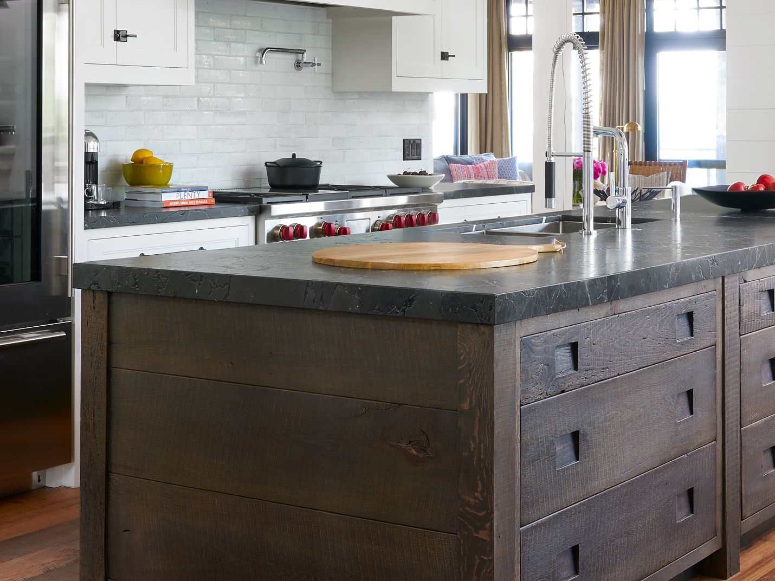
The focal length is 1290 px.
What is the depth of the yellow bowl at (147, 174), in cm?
476.2
